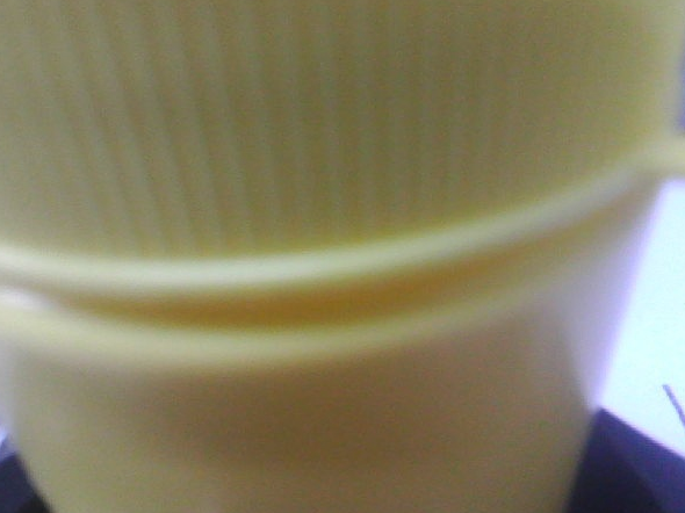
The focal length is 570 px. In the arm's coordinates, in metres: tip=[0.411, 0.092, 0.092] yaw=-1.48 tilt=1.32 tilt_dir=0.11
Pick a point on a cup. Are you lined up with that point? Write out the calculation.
Cup: at (293, 257)
Going straight down, the gripper lands at: (331, 400)
Gap right in the picture: about -0.011 m
Gap up in the picture: about 0.057 m
Picture right, in the arm's axes = (cos(yaw), sin(yaw)) = (cos(-1.48), sin(-1.48)) = (0.091, -0.996)
Picture up, in the arm's axes = (-sin(yaw), cos(yaw)) = (0.996, 0.091)
Move = gap right * picture right + gap up * picture up = -0.011 * (0.091, -0.996) + 0.057 * (0.996, 0.091) = (0.056, 0.016) m
Goal = tip + move = (0.411, 0.092) + (0.056, 0.016) = (0.467, 0.108) m
Distance to move = sqrt(0.056^2 + 0.016^2) = 0.058 m
Lined up (within 0.02 m)? 0.058 >= 0.02, so no
